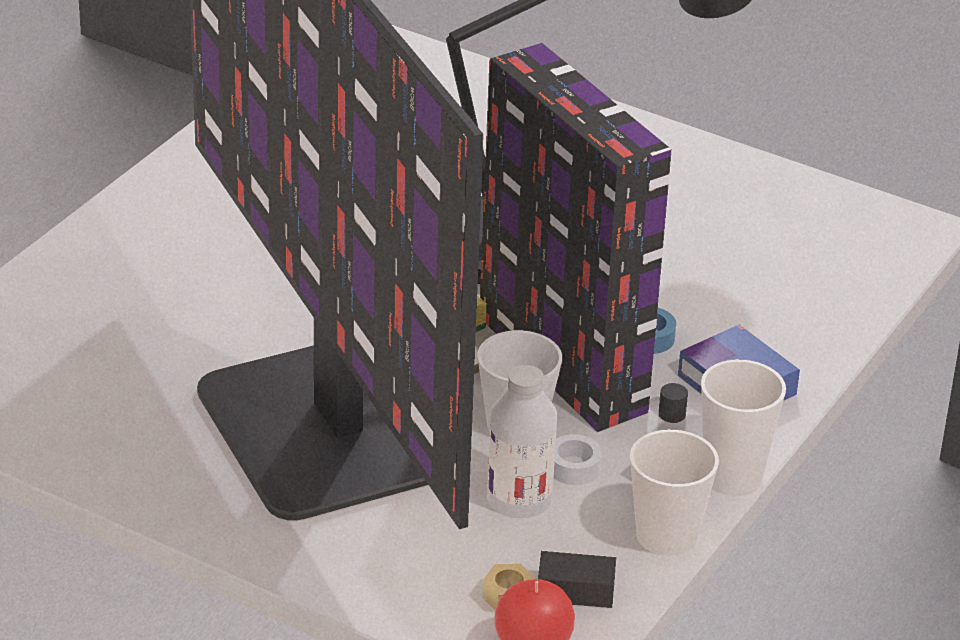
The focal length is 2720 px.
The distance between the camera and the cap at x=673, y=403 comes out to 2.5 metres.
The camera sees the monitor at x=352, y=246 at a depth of 2.2 metres.
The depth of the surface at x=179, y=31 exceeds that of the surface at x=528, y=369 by 2.3 metres.
